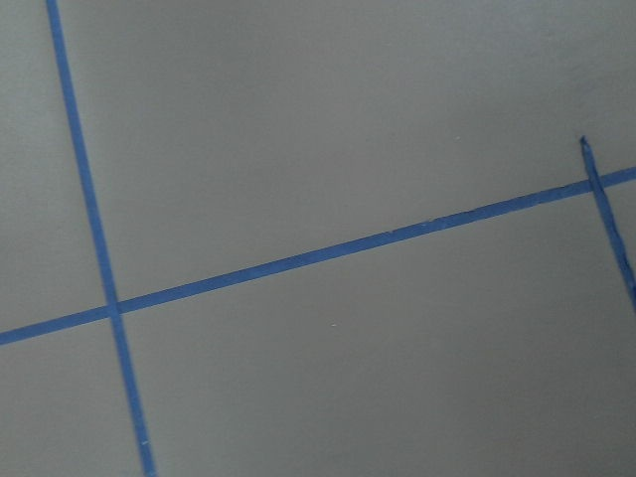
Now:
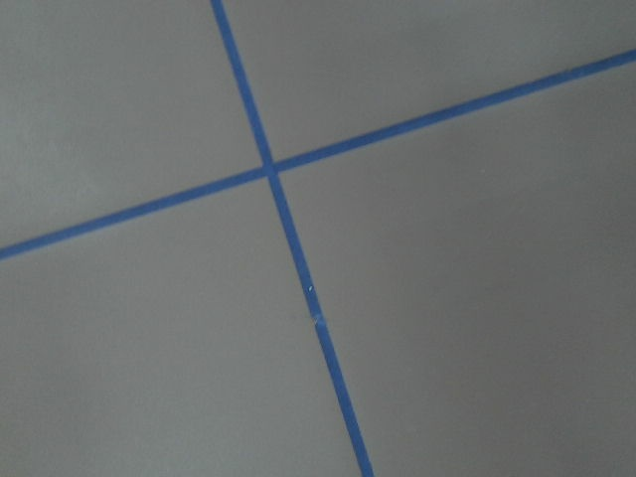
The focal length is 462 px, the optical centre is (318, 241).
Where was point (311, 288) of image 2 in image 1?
[146, 443]
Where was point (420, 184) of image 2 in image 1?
[268, 334]
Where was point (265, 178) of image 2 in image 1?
[108, 318]
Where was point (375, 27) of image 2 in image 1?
[233, 165]
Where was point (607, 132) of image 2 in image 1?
[469, 290]
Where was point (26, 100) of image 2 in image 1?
out of view
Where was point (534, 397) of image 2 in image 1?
out of view
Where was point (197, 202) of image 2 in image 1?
[37, 339]
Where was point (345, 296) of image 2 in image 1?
[180, 453]
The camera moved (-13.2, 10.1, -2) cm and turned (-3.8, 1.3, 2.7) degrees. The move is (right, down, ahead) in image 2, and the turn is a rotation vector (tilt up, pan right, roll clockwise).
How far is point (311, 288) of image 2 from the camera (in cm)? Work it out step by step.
In image 1: (146, 443)
Lens distortion: small
Corrected for the turn = (146, 443) rotated by (3.8, -1.3, -2.7) degrees = (148, 417)
Shift in x = 148 - 311 = -163 px
Pixels from centre = 148 - 318 = -170 px
Depth = (focal length * move right - pixels from centre * move ahead) / shift = (462 * (-13.2) - (-170) * (-2)) / (-163) = (-6098.4 - 340) / (-163) = -6438.4 / (-163) = 39.5 cm
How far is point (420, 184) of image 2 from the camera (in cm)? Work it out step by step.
In image 1: (268, 334)
Lens distortion: small
Corrected for the turn = (268, 334) rotated by (3.8, -1.3, -2.7) degrees = (262, 305)
Shift in x = 262 - 420 = -158 px
Pixels from centre = 262 - 318 = -56 px
Depth = (focal length * move right - pixels from centre * move ahead) / shift = (462 * (-13.2) - (-56) * (-2)) / (-158) = (-6098.4 - 112) / (-158) = -6210.4 / (-158) = 39.3 cm
